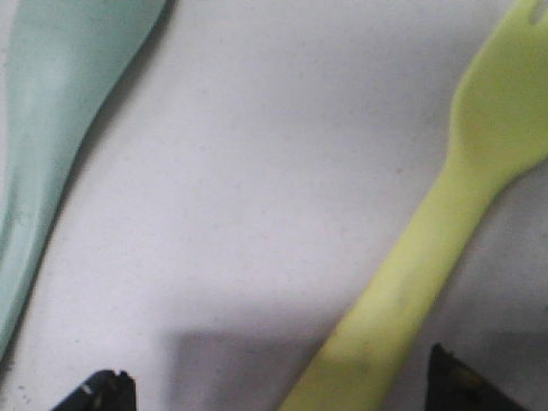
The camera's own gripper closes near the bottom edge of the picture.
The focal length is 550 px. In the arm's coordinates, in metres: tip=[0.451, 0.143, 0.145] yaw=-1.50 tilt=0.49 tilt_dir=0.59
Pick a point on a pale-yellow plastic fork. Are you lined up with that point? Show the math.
Pale-yellow plastic fork: pixel (525, 92)
Going straight down, the gripper lands at: (293, 396)
Error right in the picture ~ 0.052 m
Error up in the picture ~ 0.066 m
Picture right, in the arm's axes = (cos(yaw), sin(yaw)) = (cos(-1.50), sin(-1.50)) = (0.071, -0.997)
Picture up, in the arm's axes = (-sin(yaw), cos(yaw)) = (0.997, 0.071)
Move = error right * picture right + error up * picture up = 0.052 * (0.071, -0.997) + 0.066 * (0.997, 0.071) = (0.069, -0.047) m
Goal = tip + move = (0.451, 0.143) + (0.069, -0.047) = (0.520, 0.096) m
Distance to move = sqrt(0.069**2 + (-0.047)**2) = 0.083 m
Lined up (within 0.02 m)? 0.083 >= 0.02, so no
